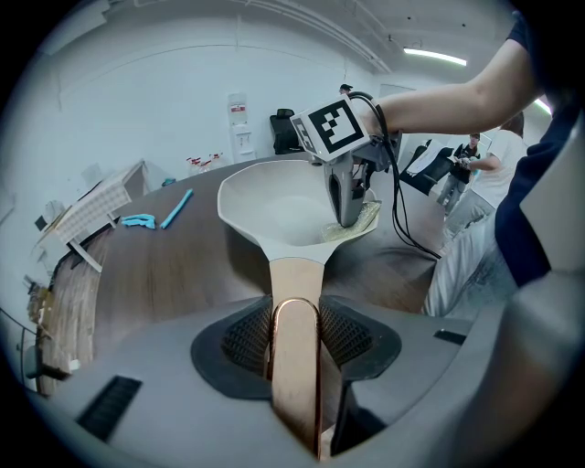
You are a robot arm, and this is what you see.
Q: Is the spot at <246, 267> or the spot at <229, 138> the nearer one?
A: the spot at <246, 267>
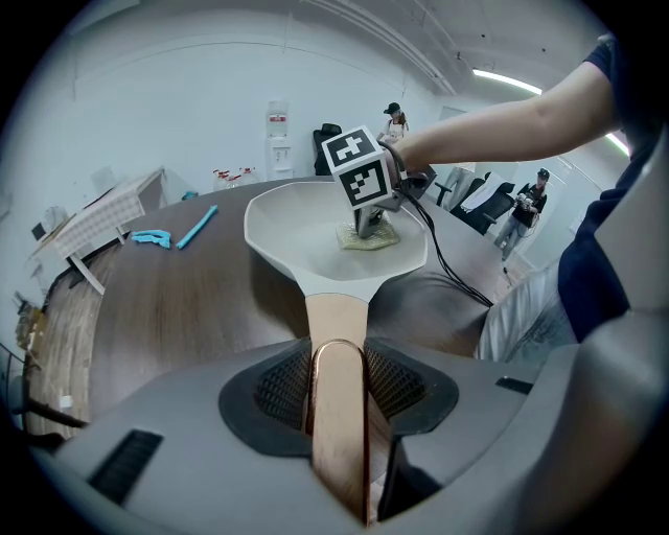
Q: Is the spot at <202, 345> or the spot at <413, 146> the nearer one?
A: the spot at <202, 345>
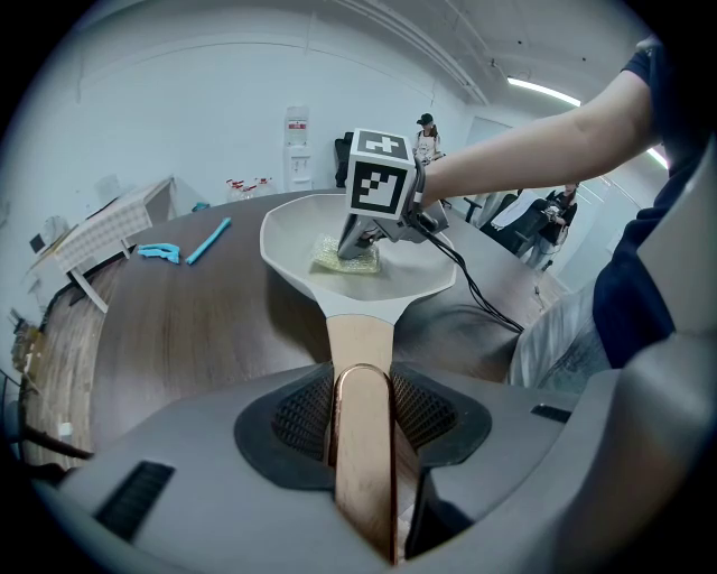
Q: Is the copper-toned handle at <362, 338> or the spot at <322, 179> the nearer one?
A: the copper-toned handle at <362, 338>
